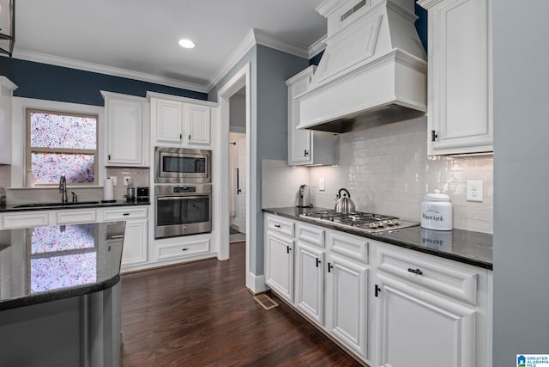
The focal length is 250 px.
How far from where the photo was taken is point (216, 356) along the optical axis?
1.76 metres

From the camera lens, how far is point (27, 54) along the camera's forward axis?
3180 mm

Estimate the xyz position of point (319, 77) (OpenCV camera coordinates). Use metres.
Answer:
(0.39, -0.92, 2.15)

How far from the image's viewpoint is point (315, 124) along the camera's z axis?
7.26 ft

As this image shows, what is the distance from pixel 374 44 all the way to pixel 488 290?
5.27 ft

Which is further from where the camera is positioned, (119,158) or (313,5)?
(119,158)

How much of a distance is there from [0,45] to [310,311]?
98.8 inches

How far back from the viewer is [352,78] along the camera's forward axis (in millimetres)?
1844

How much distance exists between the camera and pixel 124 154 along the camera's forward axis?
11.6 feet

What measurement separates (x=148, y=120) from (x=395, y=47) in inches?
130

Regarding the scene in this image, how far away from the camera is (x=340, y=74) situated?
192 cm

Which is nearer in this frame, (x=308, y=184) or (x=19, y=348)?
(x=19, y=348)

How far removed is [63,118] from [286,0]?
339 cm

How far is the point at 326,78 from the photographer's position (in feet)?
6.74

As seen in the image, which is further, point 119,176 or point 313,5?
point 119,176

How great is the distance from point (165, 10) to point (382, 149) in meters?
2.43

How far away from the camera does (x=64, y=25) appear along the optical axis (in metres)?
2.62

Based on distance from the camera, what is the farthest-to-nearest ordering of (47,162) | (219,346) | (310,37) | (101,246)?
(47,162), (310,37), (219,346), (101,246)

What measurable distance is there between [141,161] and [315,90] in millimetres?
2782

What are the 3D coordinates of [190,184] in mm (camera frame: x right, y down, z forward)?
(-1246, 13, 3693)

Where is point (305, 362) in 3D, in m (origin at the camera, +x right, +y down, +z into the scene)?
(0.21, 1.22, 1.69)

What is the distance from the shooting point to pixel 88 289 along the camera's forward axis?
28.3 inches

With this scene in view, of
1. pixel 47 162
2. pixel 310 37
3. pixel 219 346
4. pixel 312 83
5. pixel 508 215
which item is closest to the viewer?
pixel 508 215
